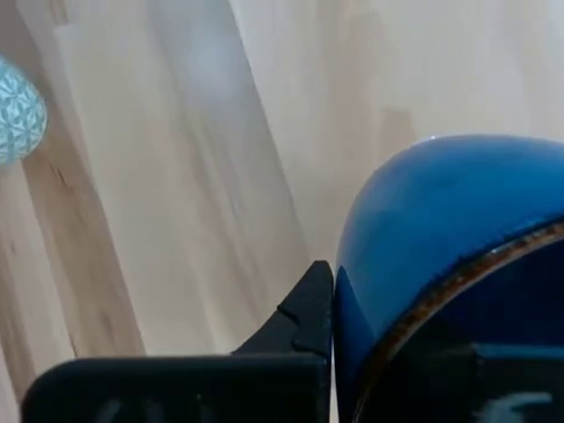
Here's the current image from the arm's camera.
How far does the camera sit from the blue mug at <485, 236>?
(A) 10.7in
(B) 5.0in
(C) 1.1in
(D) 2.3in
(D) 2.3in
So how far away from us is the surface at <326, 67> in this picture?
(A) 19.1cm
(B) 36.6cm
(A) 19.1cm
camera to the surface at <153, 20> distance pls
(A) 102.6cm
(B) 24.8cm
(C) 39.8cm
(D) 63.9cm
(B) 24.8cm
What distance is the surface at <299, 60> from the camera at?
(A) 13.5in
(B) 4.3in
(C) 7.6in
(C) 7.6in
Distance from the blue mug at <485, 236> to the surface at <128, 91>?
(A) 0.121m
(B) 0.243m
(B) 0.243m
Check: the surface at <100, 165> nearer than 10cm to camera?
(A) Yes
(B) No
(B) No
